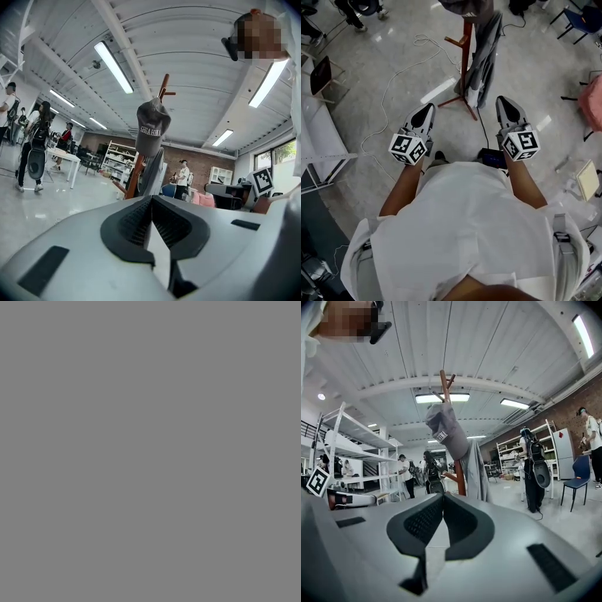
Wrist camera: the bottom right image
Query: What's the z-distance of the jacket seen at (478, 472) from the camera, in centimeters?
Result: The camera is 30.2 centimeters from the jacket seen at (478, 472).
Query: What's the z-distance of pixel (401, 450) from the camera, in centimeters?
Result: The camera is 481.2 centimeters from pixel (401, 450).
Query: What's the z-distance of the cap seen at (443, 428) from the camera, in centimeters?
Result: The camera is 34.0 centimeters from the cap seen at (443, 428).
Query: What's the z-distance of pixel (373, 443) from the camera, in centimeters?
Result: The camera is 189.4 centimeters from pixel (373, 443).
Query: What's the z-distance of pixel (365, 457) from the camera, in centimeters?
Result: The camera is 131.0 centimeters from pixel (365, 457).
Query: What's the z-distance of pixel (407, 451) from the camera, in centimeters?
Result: The camera is 487.0 centimeters from pixel (407, 451).
